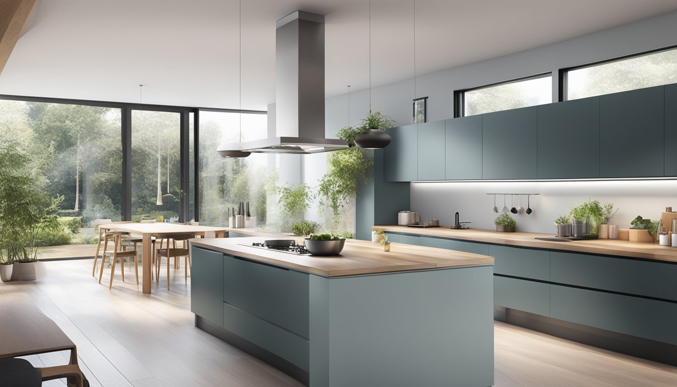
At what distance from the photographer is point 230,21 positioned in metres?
5.25

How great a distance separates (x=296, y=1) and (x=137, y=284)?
4773mm

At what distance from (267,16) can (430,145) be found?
2.78 metres

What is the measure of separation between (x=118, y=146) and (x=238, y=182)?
2.25m

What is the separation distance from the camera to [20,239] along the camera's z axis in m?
8.02

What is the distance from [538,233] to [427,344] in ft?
10.3

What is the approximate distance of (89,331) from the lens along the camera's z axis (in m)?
5.27

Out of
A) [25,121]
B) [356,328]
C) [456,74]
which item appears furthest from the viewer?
[25,121]

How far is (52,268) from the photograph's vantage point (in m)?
9.02

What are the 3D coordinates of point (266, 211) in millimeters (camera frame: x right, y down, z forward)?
(-1387, 343, 10797)

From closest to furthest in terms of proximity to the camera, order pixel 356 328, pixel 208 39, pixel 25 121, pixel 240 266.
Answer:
pixel 356 328, pixel 240 266, pixel 208 39, pixel 25 121

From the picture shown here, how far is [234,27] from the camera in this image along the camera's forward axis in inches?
215

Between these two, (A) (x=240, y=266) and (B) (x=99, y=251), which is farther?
(B) (x=99, y=251)

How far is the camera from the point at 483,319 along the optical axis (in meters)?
3.84

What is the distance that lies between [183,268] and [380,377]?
21.5 feet

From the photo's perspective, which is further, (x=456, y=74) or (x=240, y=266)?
(x=456, y=74)

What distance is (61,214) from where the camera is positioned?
9.70 metres

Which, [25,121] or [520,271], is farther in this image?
[25,121]

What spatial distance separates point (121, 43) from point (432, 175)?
389 centimetres

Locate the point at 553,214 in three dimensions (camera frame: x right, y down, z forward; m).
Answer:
(2.32, 0.23, 6.08)

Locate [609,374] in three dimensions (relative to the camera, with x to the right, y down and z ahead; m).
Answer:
(1.99, 1.33, 4.13)

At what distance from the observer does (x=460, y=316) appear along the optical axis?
12.3 ft

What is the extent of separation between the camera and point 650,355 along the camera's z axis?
4555 millimetres
